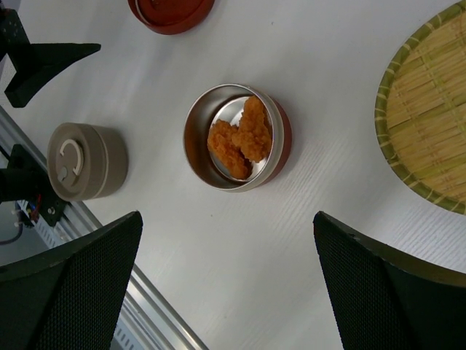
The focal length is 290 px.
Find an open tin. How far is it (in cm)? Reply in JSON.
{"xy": [196, 138], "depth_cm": 33.4}
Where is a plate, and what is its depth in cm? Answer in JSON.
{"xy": [430, 109], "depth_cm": 24.6}
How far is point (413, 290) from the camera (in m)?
0.069
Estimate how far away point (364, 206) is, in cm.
28.4
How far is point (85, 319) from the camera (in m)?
0.091
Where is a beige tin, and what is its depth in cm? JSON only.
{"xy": [86, 162], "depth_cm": 39.8}
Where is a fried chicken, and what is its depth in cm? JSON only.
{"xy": [237, 138], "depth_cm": 29.6}
